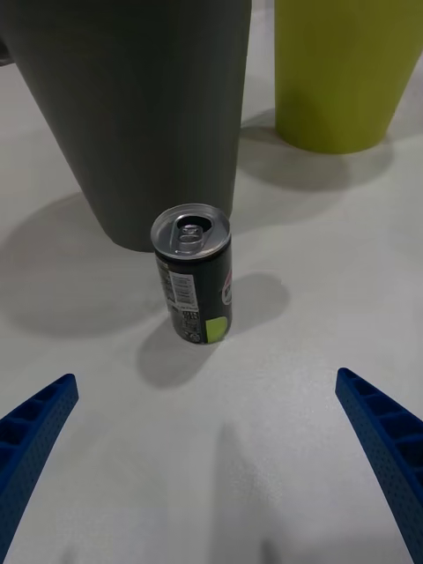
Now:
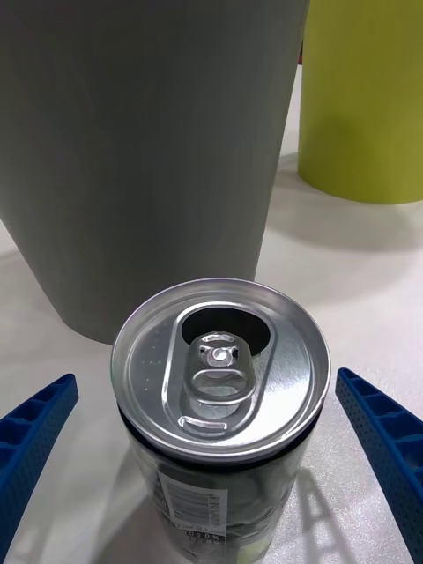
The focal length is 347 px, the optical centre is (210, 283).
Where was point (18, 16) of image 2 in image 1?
[103, 92]
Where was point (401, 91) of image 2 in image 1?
[338, 71]
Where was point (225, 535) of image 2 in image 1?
[198, 311]
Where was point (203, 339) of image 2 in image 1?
[184, 227]
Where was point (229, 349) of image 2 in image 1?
[195, 229]
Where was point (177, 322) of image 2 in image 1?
[175, 221]
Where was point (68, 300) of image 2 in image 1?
[116, 224]
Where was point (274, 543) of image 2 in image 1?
[228, 335]
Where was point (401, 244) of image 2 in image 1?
[338, 185]
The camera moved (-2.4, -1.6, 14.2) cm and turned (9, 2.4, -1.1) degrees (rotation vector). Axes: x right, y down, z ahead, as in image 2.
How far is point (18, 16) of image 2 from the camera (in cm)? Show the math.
Same point in image 1: (103, 92)
Lens distortion: small
Without the rotation = (103, 92) rotated by (-9, -2.4, 1.1) degrees = (98, 154)
Disparity in y = 154 - 16 = 138 px
Pixels from centre = 154 - 283 = -129 px
Depth = (focal length * move down - pixels from centre * move ahead) / disparity = (347 * (-1.6) - (-129) * 14.2) / 138 = (-555.2 - (-1831.8)) / 138 = 1276.6 / 138 = 9.3 cm
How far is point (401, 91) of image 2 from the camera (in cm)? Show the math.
Same point in image 1: (338, 71)
Lens distortion: small
Without the rotation = (338, 71) rotated by (-9, -2.4, 1.1) degrees = (316, 144)
Disparity in x = 316 - 401 = -85 px
Pixels from centre = 316 - 210 = 106 px
Depth = (focal length * move right - pixels from centre * move ahead) / disparity = (347 * (-2.4) - 106 * 14.2) / (-85) = (-832.8 - 1505.2) / (-85) = -2338 / (-85) = 27.5 cm
